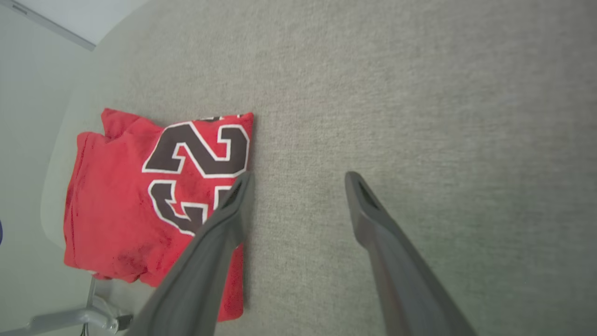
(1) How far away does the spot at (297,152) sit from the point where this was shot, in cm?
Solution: About 15.9 cm
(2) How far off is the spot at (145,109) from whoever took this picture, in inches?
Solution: About 10.8 in
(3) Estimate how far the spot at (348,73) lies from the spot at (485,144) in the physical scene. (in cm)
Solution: About 8.9 cm
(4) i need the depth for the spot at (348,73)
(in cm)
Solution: About 15.3 cm
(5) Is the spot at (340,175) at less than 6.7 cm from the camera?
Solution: Nope
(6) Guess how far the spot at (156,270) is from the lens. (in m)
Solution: About 0.183 m
